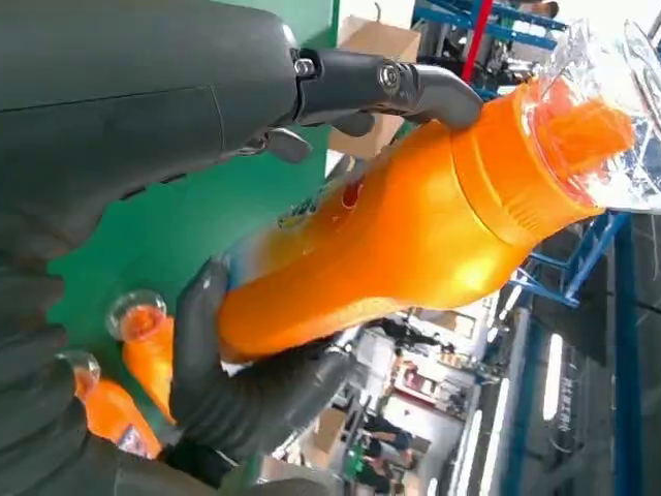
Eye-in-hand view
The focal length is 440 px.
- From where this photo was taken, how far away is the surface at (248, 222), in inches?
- 26.4 in, roughly.
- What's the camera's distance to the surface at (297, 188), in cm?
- 82.6 cm from the camera.
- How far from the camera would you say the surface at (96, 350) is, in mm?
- It's roughly 434 mm from the lens.
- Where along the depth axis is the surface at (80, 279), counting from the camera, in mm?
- 389 mm, roughly.
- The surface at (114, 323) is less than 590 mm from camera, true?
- Yes
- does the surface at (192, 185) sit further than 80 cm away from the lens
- No
